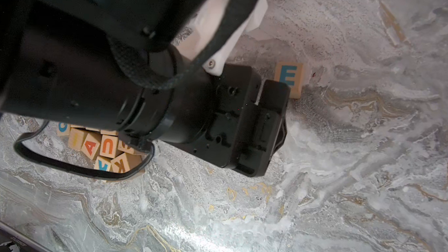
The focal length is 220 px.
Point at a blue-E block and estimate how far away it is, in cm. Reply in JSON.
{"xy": [290, 76], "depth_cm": 24.2}
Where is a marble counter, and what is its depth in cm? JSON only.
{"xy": [385, 184], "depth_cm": 23.3}
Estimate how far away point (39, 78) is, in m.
0.081
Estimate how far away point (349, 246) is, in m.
0.242
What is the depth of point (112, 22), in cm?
7.3
